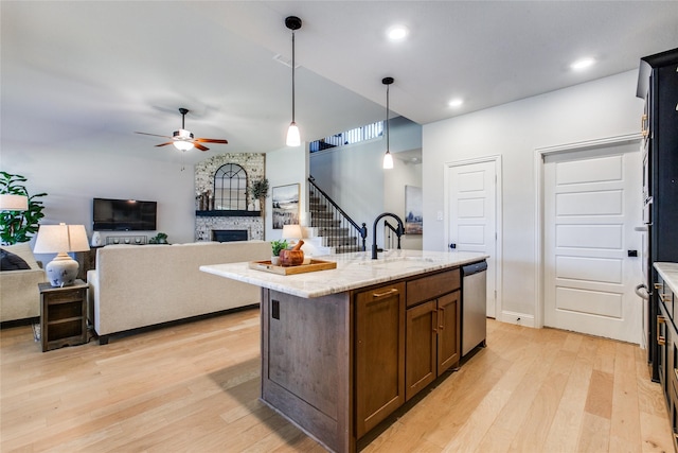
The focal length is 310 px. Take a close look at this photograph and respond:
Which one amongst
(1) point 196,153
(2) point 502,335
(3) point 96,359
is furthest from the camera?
(1) point 196,153

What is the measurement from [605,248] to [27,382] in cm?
525

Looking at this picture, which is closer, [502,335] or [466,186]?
[502,335]

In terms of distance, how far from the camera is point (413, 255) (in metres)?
2.93

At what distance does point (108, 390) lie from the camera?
2236 millimetres

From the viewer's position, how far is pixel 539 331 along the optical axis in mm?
3473

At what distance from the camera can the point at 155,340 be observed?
322 cm

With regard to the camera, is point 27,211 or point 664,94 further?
point 27,211

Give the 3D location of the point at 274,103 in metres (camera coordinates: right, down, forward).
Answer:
(-0.98, -1.88, 4.79)

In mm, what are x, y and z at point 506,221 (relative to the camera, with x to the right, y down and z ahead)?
(2048, -65, 3811)

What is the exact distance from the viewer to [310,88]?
4.24 meters

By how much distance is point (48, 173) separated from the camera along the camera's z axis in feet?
19.9

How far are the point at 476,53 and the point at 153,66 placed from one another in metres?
3.48

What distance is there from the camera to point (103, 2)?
259cm

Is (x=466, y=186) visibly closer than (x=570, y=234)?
No

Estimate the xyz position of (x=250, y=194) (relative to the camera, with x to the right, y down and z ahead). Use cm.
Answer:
(-226, -81, 798)

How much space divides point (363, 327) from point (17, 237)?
6.91 meters

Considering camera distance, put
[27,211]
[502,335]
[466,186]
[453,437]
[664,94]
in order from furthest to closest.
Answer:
[27,211], [466,186], [502,335], [664,94], [453,437]

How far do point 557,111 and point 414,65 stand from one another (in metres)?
1.78

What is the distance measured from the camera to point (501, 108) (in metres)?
3.86

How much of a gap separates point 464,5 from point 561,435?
9.08 feet

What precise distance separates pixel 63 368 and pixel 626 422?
4048mm

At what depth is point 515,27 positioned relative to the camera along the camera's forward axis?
2402 mm
